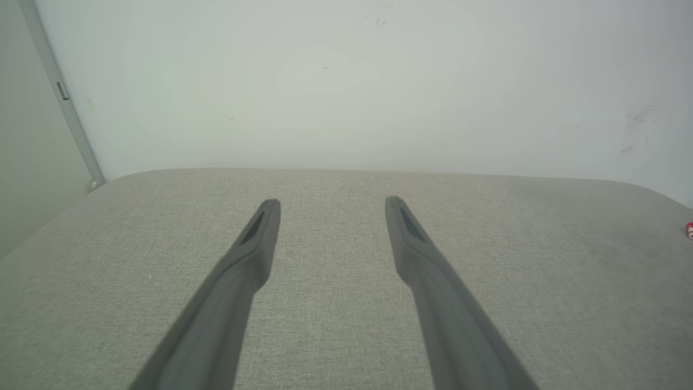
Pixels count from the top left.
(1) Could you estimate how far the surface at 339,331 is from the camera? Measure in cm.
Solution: roughly 22 cm
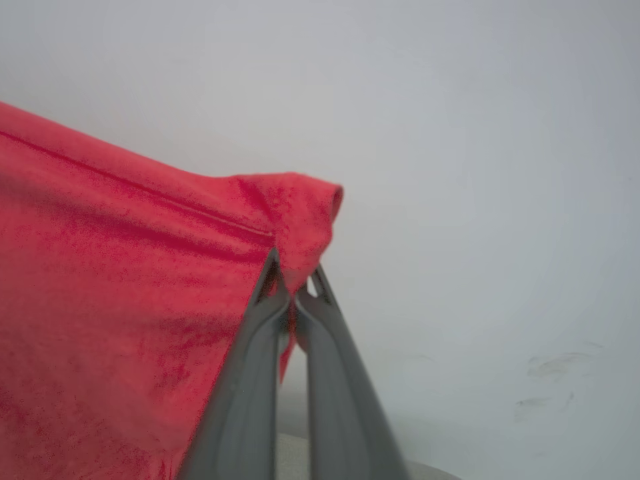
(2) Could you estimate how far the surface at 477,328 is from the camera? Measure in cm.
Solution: roughly 46 cm
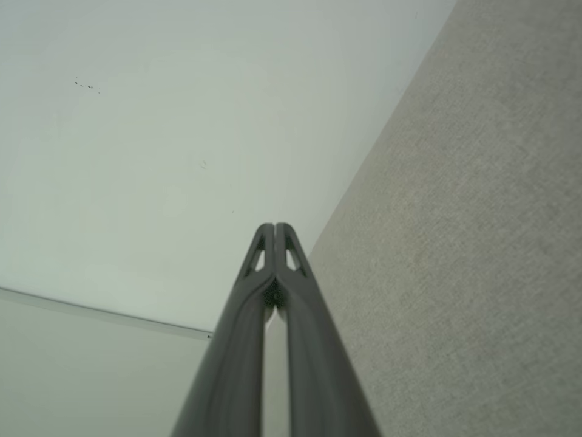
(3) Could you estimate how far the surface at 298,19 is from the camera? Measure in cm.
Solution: roughly 48 cm
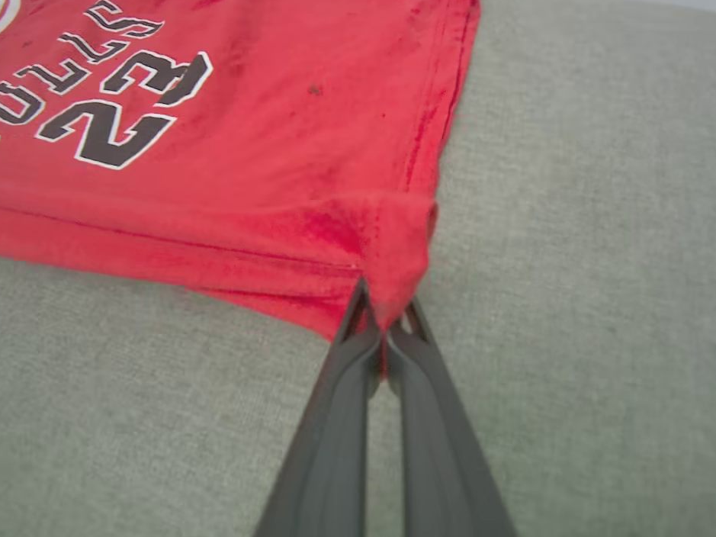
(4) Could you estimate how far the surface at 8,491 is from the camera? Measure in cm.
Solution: roughly 15 cm
